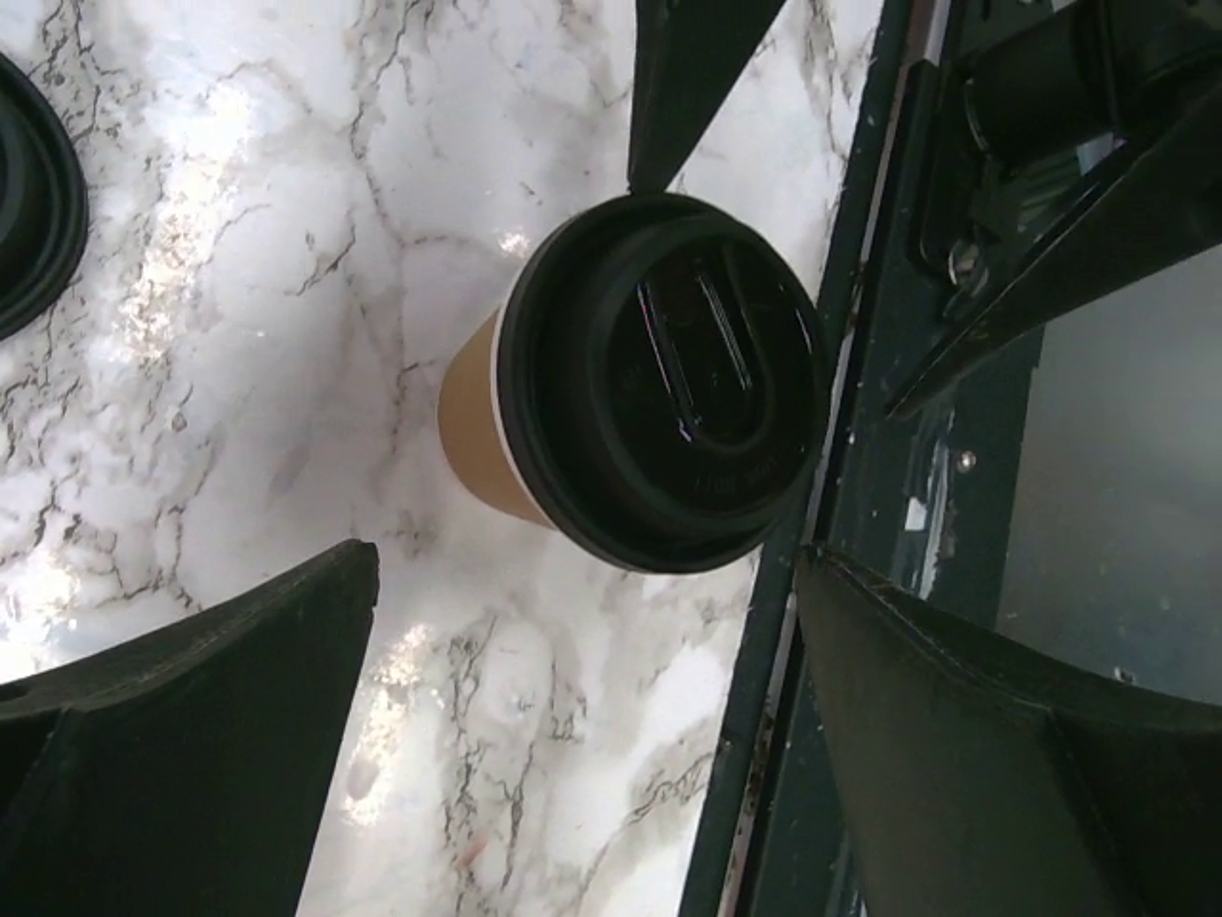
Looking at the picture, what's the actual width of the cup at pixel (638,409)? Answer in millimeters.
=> 78
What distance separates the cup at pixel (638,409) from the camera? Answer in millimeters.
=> 155
